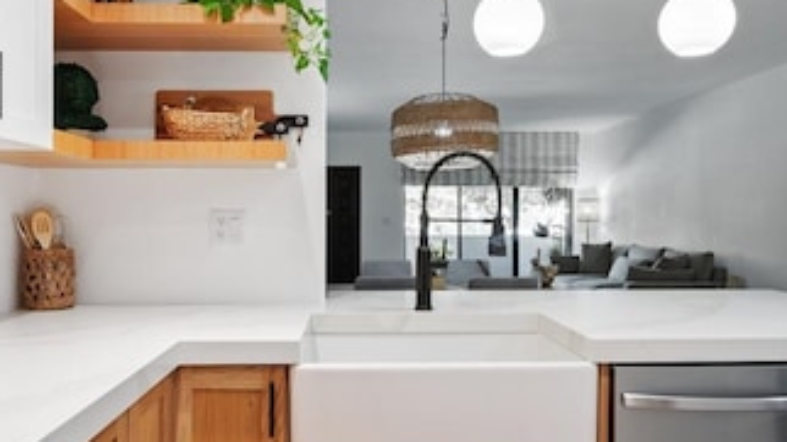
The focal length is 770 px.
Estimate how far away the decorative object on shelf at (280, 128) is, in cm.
229.1
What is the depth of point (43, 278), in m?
2.248
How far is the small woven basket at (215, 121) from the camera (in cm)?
225.6
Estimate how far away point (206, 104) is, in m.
2.475
